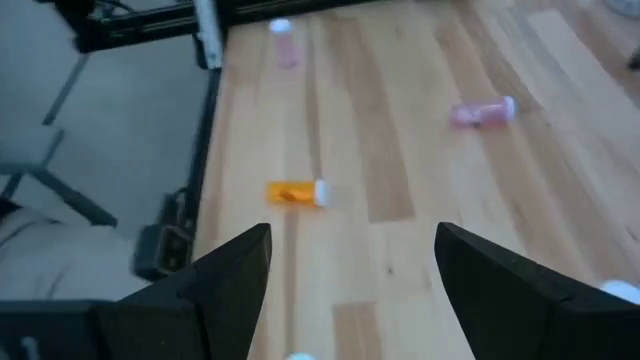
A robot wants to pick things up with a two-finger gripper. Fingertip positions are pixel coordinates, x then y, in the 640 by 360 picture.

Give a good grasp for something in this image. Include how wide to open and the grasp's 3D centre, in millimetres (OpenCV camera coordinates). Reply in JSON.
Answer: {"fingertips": [[296, 178], [296, 212]], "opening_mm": 43, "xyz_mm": [-33, 16, 356]}

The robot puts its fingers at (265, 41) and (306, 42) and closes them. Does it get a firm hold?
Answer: Yes

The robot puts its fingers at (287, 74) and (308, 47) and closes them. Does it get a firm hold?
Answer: No

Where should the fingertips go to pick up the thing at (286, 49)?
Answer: [[274, 55], [294, 31]]

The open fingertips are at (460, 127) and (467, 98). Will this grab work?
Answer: Yes

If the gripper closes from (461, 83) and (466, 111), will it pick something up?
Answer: No

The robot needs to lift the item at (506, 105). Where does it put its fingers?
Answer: [[451, 119], [517, 101]]

